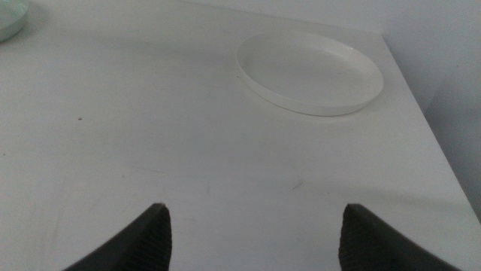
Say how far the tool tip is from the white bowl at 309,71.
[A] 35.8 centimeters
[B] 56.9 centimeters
[A]
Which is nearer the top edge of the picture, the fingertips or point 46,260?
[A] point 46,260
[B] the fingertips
[B]
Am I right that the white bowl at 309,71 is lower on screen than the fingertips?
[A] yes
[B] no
[B]
